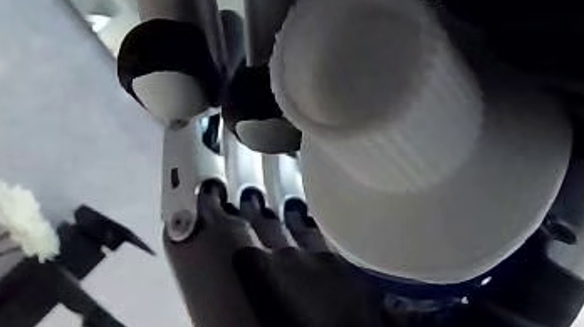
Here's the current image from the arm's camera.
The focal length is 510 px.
gripper aperture needed for the white cap seen at <417, 136>?
1) 3.7 cm
2) 5.5 cm
3) 8.0 cm
Answer:
2
